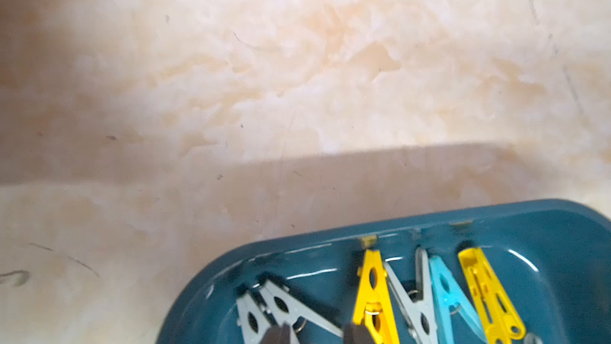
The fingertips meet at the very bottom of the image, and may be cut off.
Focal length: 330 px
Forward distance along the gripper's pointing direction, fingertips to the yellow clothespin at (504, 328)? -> 0.066 m.
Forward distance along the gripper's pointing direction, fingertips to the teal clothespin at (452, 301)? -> 0.080 m.
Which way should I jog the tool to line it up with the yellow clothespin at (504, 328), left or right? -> Right.
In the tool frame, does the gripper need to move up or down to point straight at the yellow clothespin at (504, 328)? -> Down.
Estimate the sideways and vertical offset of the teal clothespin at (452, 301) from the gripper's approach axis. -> Right by 0.085 m; down by 0.077 m.
